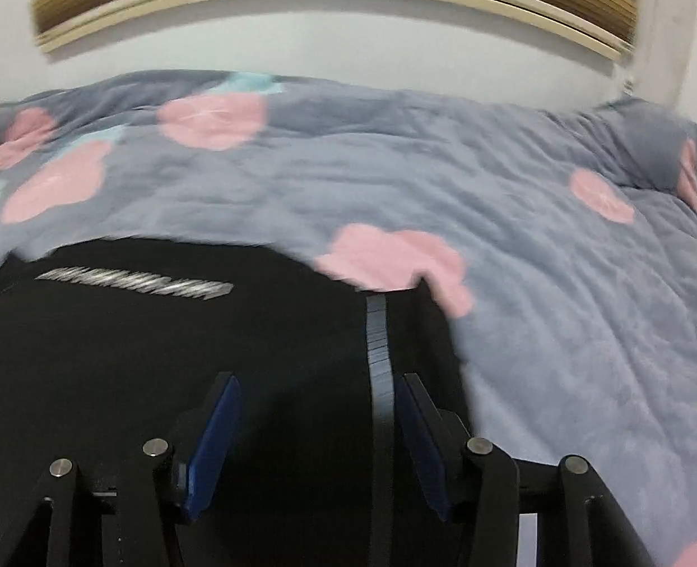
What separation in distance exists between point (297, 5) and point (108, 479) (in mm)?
734

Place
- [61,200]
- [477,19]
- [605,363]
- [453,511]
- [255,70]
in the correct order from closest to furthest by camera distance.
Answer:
[453,511] < [605,363] < [61,200] < [477,19] < [255,70]

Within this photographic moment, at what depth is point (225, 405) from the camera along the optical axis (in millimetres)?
99

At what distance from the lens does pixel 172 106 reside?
1.782ft

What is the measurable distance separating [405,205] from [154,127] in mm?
478

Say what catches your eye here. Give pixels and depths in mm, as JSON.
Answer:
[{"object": "blanket", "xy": [575, 321], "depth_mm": 313}]

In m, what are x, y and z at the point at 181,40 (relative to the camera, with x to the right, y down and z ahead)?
(-0.344, -0.525, 0.545)

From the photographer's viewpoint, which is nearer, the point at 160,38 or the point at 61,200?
the point at 61,200

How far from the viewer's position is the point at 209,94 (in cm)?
56.0

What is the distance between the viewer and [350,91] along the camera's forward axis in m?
0.557

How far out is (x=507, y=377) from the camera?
276mm

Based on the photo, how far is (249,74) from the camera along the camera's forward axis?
1.986ft

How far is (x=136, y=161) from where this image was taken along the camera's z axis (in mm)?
452

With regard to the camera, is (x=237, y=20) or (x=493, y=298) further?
(x=237, y=20)

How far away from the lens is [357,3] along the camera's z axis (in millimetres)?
499

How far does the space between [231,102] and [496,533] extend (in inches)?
25.88

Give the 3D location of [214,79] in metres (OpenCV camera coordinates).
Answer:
(-0.271, -0.432, 0.600)

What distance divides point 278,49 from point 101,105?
0.418 meters
